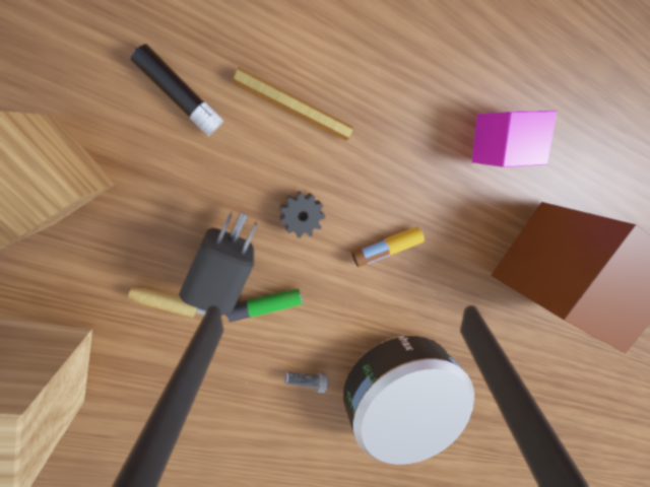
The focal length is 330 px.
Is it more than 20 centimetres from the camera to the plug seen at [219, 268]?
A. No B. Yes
A.
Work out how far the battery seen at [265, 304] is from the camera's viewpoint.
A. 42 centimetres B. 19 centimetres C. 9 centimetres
B.
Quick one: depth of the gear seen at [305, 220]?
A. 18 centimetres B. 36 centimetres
A.
